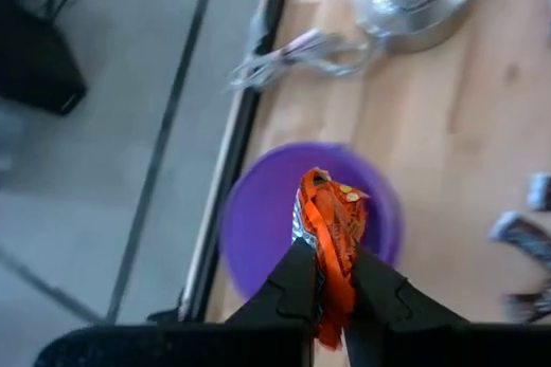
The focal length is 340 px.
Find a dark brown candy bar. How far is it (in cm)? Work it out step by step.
Position in the image: (517, 232)
Endpoints: (531, 256), (545, 231)
Apparent span = √((545 − 531)² + (256 − 231)²) = 29 px
Real span ≈ 2.4 cm
Depth = focal length × real span / apparent span = 340 × 2.4 / 29 = 28.1 cm
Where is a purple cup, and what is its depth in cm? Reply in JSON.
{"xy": [255, 233], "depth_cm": 33.6}
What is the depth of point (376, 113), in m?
0.38
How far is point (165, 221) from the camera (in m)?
1.70
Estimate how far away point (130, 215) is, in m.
1.81
